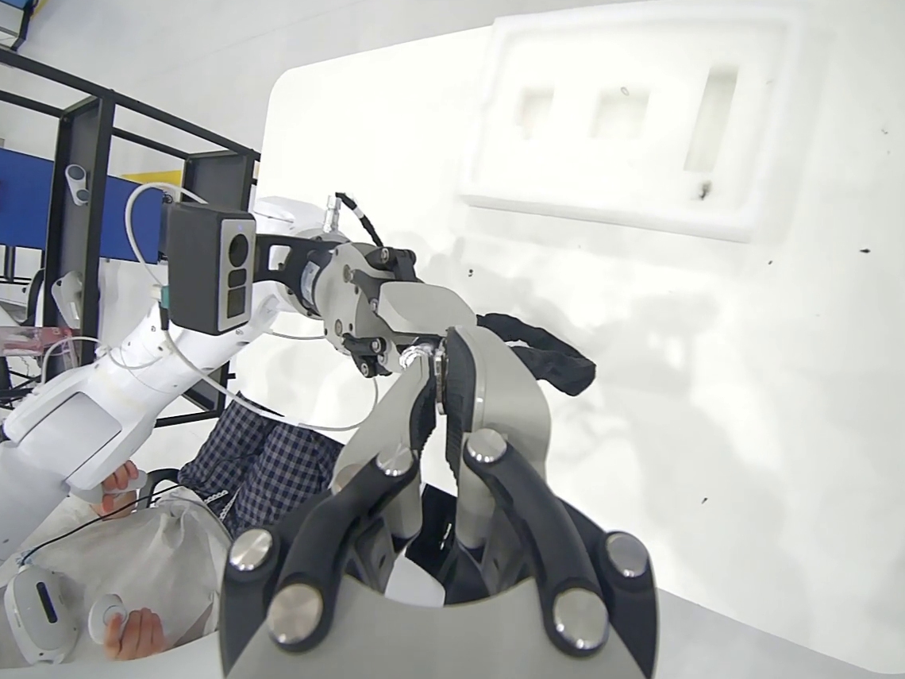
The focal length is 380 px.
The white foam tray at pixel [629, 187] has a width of 295 millimetres.
